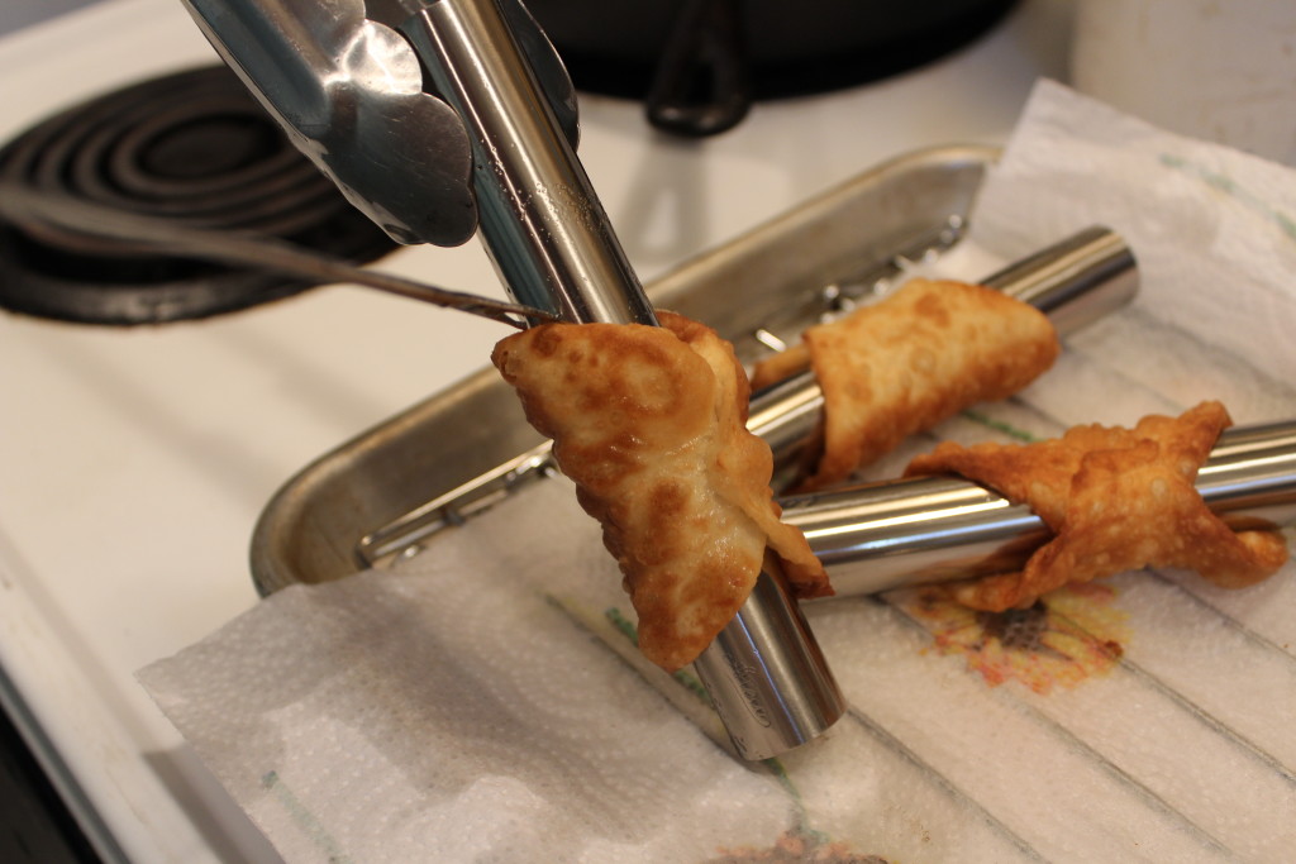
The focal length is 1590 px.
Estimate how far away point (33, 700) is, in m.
0.35
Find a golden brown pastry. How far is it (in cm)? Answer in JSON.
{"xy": [662, 468], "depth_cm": 30.5}
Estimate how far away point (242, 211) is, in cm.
47.7
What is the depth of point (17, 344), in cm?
44.8
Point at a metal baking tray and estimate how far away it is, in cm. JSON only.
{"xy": [490, 416], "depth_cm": 40.9}
